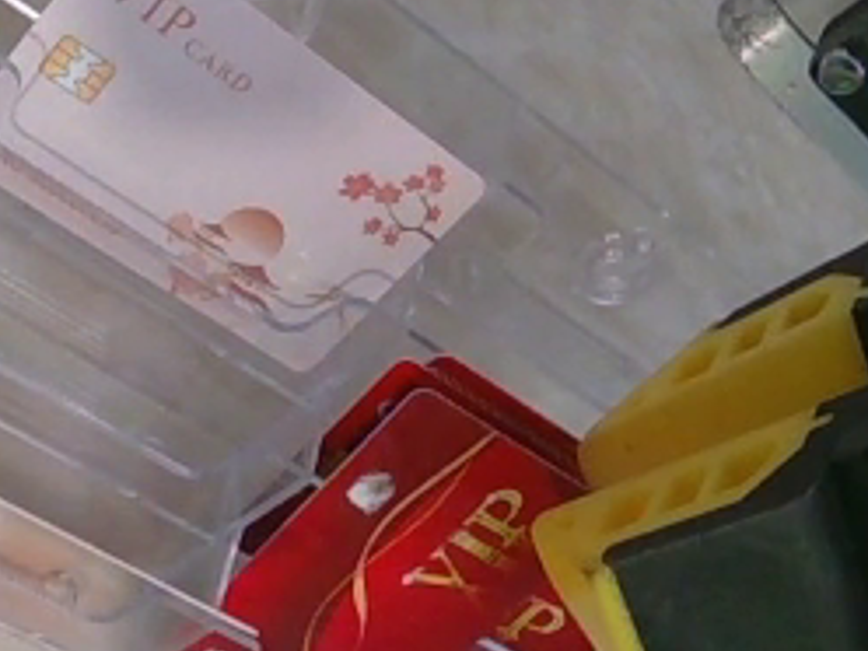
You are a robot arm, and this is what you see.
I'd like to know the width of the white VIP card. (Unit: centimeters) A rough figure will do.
5 cm

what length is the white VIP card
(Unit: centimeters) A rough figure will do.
8 cm

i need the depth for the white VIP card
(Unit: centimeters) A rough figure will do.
24 cm

